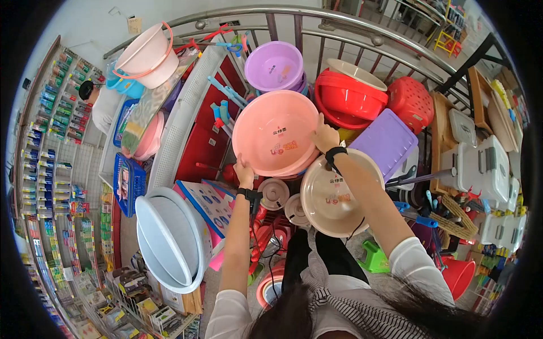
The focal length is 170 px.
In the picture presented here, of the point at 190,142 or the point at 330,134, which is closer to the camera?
the point at 330,134

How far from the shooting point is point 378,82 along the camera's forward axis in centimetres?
70.1

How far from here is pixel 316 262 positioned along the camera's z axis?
413 millimetres

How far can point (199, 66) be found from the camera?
2.565 feet

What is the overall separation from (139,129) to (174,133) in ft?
0.66

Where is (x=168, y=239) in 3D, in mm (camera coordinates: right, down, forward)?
(-260, 185, 363)

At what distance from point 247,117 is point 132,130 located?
65.7 cm

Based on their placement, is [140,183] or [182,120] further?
[182,120]

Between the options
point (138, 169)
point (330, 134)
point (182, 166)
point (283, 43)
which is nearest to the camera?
point (330, 134)

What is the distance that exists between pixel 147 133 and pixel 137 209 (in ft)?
1.41

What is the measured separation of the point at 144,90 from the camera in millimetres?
786

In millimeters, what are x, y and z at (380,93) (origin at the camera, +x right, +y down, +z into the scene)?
(523, -347, 642)

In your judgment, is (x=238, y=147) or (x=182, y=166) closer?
(x=238, y=147)

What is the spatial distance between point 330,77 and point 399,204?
26.16 inches

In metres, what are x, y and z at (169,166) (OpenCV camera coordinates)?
(-0.538, -0.002, 0.821)

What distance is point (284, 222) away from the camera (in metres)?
1.30

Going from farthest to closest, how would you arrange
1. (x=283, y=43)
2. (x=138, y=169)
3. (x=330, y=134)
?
(x=283, y=43) → (x=138, y=169) → (x=330, y=134)

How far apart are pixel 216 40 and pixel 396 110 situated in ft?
3.63

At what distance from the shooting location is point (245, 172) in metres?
0.57

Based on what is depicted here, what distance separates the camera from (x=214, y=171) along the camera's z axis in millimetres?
1270

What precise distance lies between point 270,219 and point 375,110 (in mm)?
1048

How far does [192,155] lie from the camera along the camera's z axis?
0.97 meters

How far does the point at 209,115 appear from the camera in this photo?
3.330ft
